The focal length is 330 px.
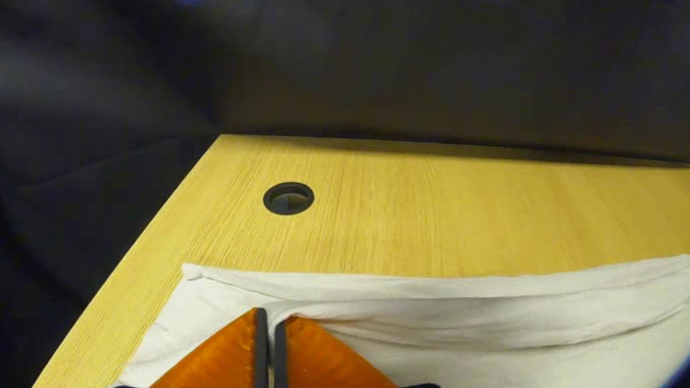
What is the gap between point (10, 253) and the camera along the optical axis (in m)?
0.402

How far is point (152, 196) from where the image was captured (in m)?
0.602

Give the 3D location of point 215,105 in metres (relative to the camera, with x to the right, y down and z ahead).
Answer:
(-0.230, -0.182, 0.536)

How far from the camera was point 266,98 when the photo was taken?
52.2 cm

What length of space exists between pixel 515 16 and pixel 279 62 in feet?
1.286

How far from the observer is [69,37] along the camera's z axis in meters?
0.346

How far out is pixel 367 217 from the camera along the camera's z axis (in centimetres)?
44.7

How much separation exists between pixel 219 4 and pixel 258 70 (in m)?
0.142

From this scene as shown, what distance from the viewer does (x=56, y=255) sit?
491 mm

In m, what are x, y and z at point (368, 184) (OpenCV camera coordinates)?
(0.037, -0.016, 0.501)

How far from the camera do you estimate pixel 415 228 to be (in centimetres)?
43.1

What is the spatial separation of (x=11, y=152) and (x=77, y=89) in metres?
0.198

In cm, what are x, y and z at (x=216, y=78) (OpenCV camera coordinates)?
(-21.2, -22.4, 49.1)

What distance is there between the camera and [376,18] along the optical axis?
0.404 m

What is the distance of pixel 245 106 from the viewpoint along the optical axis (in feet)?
1.759

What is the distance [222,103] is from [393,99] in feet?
0.989

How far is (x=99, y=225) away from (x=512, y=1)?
2.936ft

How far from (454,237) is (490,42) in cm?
33.0
